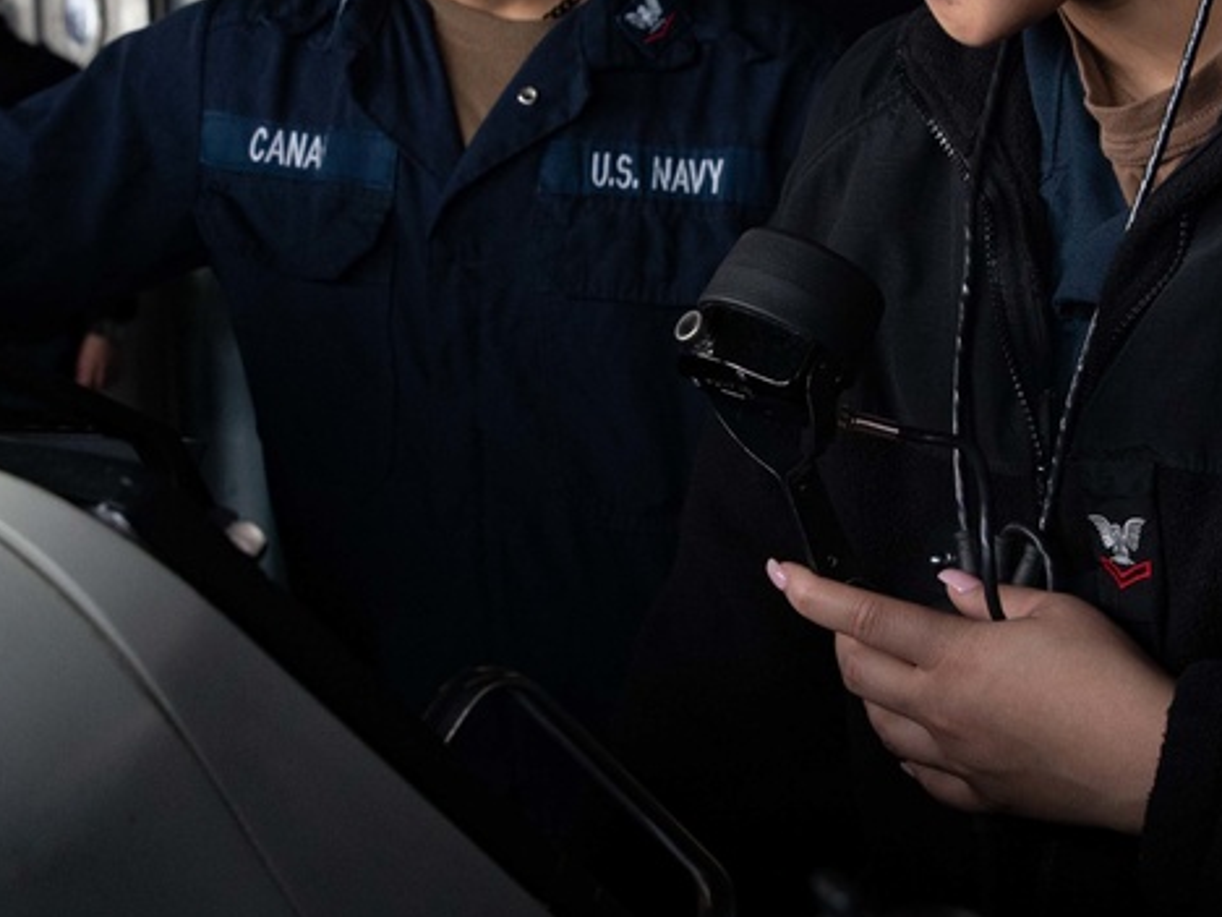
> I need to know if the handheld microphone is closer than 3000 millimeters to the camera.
Yes
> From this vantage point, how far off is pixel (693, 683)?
1397 millimeters
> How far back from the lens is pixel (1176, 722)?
1144 millimeters
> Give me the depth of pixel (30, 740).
849 millimeters
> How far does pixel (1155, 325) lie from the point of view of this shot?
1261 millimeters
